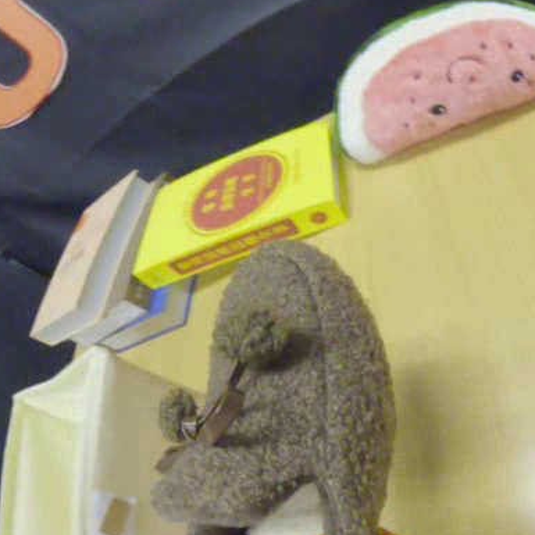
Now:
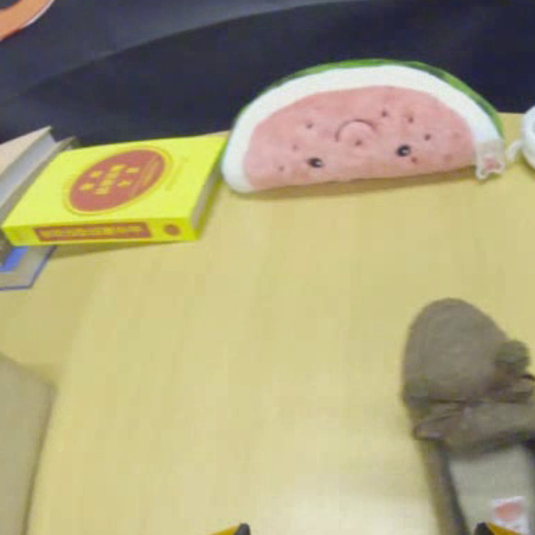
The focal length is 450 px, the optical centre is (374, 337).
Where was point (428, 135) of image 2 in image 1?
[533, 55]
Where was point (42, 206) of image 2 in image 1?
[168, 240]
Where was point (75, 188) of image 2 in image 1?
[196, 212]
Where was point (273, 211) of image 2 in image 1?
[411, 171]
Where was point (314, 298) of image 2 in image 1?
[506, 233]
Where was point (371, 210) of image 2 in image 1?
[512, 142]
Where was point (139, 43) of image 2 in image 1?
[183, 68]
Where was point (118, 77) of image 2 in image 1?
[178, 105]
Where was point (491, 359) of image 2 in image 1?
out of view
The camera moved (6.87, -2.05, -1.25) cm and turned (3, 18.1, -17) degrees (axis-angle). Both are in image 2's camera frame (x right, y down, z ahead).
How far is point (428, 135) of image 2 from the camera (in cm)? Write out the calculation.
Same point in image 1: (533, 55)
Lens distortion: too large to triangulate
Depth ≈ 40.6 cm
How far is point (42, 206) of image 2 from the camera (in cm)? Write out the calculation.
Same point in image 1: (168, 240)
Lens distortion: too large to triangulate
Depth ≈ 42.6 cm
